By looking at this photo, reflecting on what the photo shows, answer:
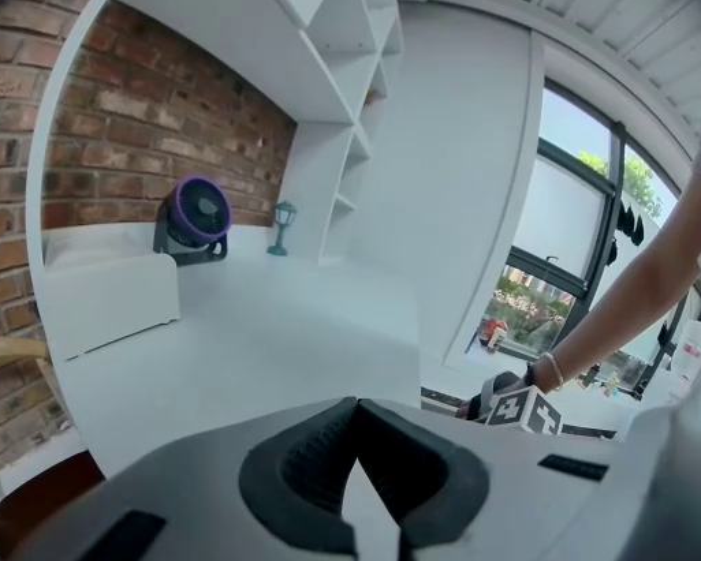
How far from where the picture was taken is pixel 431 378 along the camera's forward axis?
117.8cm

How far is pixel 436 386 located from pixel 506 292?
2.698ft

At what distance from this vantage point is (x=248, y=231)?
637 mm

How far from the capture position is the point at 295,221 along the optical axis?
72.8cm

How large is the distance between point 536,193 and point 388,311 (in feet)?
4.887

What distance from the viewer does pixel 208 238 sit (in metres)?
0.387

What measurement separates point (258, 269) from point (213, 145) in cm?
40.3

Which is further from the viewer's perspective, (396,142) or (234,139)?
(396,142)

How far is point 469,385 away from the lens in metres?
1.131

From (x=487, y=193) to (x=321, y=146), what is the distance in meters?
0.837

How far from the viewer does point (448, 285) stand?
3.438 feet

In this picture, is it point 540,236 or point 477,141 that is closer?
point 477,141

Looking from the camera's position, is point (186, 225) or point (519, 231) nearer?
point (186, 225)

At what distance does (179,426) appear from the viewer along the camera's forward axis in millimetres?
98

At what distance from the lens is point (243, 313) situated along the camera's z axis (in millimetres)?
273

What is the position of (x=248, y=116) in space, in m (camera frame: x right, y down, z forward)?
(-0.329, -0.537, 0.543)

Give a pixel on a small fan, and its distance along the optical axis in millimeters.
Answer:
[196, 217], 367 millimeters

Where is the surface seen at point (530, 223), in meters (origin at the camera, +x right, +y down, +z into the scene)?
(1.206, -0.412, 1.115)
